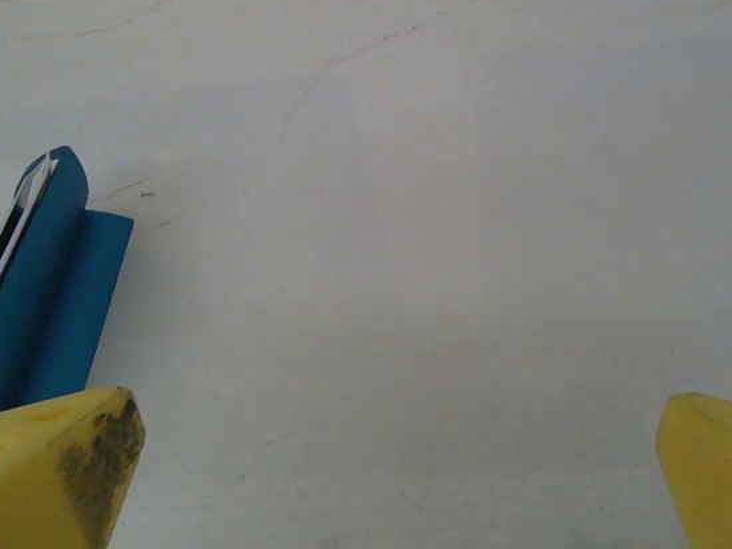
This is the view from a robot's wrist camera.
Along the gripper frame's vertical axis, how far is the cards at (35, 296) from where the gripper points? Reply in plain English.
Move the gripper 3 centimeters down.
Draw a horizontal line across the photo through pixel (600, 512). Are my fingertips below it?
No.
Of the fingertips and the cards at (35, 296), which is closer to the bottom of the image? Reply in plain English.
The fingertips are nearer the bottom of the image than the cards at (35, 296).
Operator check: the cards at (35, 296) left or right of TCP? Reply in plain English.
The answer is left.
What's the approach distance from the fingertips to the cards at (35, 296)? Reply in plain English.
8 centimeters from the fingertips.
